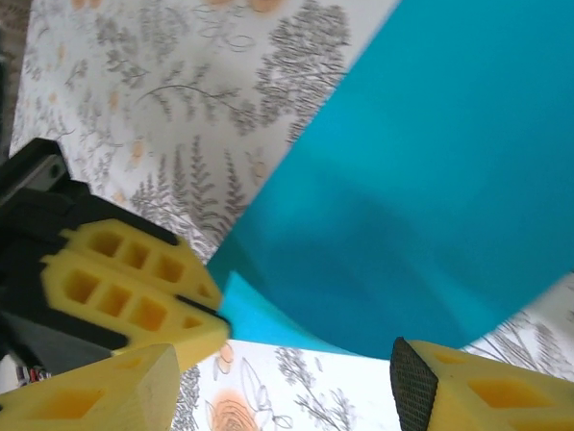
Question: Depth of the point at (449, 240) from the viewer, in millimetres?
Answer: 126

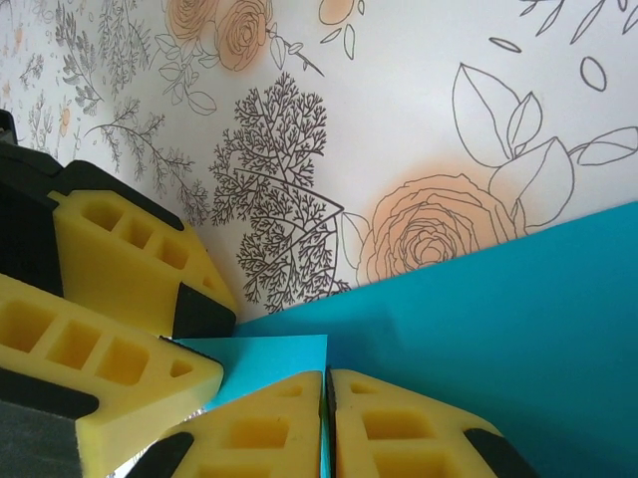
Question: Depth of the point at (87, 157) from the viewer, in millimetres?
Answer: 220

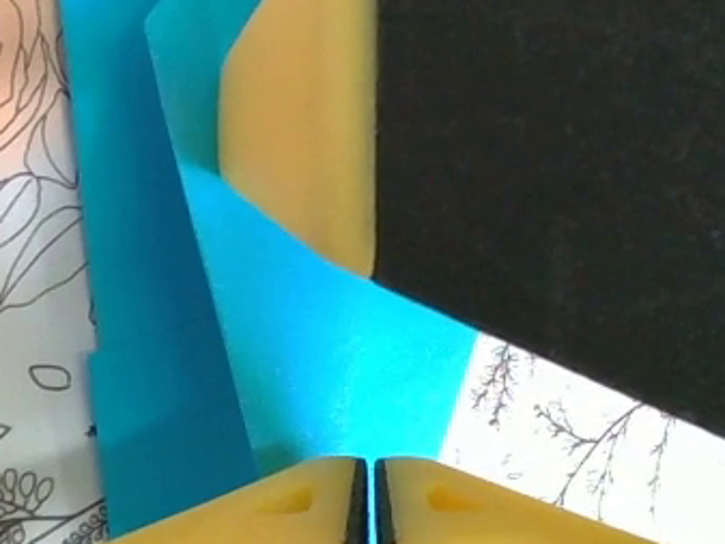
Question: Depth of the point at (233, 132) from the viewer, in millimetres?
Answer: 97

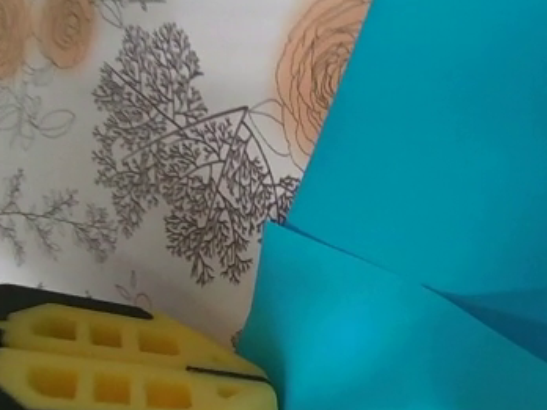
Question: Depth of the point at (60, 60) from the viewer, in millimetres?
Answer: 199

